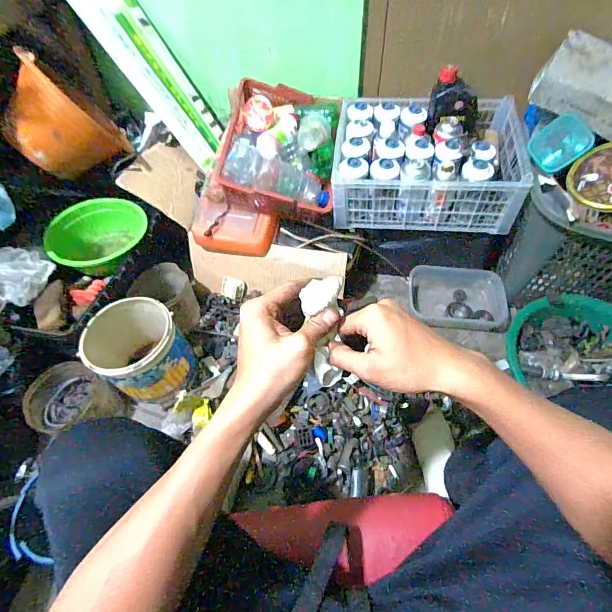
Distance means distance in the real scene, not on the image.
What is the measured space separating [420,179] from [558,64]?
31.5 centimetres

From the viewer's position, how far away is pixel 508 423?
272 millimetres

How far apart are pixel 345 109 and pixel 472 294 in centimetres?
57.0

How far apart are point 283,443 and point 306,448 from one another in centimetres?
5.8

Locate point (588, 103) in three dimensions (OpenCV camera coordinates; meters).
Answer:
(0.537, -0.382, 0.675)

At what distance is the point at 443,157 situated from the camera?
787 mm

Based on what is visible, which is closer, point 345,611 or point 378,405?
point 345,611

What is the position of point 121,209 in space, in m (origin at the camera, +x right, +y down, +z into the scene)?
(-0.477, -0.247, 0.993)

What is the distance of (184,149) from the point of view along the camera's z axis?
0.988m

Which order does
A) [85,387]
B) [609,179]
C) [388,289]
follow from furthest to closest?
[388,289], [85,387], [609,179]

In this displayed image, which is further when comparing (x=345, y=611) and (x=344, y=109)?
(x=344, y=109)

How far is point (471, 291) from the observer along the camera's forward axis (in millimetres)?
947

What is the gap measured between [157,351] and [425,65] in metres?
0.921

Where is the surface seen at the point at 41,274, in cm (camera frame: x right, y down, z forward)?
(-55.6, -6.2, 80.4)

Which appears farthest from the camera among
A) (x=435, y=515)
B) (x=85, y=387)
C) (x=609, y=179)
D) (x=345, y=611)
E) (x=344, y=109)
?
(x=344, y=109)

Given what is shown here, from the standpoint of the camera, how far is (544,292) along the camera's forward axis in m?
0.821

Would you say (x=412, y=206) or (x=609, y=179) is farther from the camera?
(x=412, y=206)

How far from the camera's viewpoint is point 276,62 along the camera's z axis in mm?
958

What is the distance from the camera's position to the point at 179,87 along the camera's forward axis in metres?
0.970

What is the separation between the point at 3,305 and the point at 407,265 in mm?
922

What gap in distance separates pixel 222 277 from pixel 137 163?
34.3 cm

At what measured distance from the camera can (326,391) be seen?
0.781 m

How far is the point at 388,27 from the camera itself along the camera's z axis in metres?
0.873
